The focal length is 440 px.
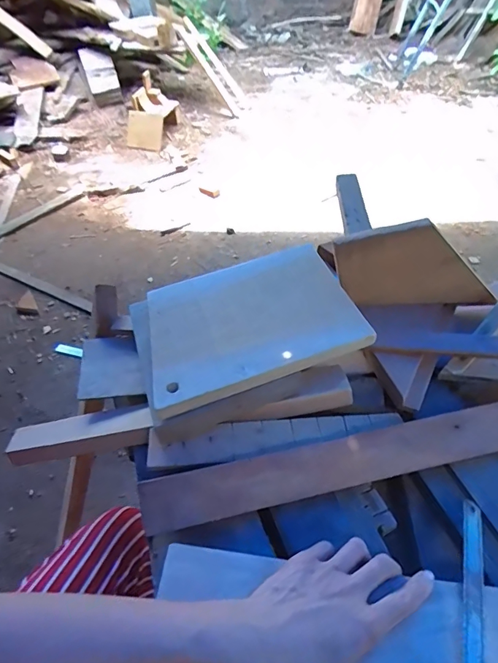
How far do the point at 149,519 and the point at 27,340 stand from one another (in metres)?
1.31

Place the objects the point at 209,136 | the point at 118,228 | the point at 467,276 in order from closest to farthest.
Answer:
the point at 467,276 < the point at 118,228 < the point at 209,136

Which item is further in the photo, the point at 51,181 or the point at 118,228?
the point at 51,181

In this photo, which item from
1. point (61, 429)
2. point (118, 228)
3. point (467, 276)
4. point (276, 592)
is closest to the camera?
point (276, 592)

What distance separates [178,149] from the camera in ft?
8.20

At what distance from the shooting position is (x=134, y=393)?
52.8 centimetres

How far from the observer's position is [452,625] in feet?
1.16

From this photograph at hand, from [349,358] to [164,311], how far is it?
0.24m

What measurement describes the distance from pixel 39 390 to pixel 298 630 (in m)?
1.26

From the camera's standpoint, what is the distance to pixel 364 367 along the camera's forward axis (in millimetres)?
549

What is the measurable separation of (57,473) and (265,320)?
3.129ft

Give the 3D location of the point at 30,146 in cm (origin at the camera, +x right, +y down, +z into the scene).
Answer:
(-123.0, -104.3, 245.1)

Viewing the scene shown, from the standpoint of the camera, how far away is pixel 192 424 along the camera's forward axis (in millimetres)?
469

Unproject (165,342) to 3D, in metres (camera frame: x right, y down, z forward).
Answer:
(-0.095, 0.012, 0.494)

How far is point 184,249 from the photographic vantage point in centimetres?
190.6

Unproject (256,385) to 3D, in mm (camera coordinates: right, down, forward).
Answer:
(8, 58, 467)

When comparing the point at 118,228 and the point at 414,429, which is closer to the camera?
the point at 414,429

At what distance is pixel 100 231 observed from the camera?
1.99 meters

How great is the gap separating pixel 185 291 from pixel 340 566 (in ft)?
1.10

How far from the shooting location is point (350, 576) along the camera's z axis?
354 mm

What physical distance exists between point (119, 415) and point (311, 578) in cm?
28.8

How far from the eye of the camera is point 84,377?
55.9 cm

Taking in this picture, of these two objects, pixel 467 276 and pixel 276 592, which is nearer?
pixel 276 592
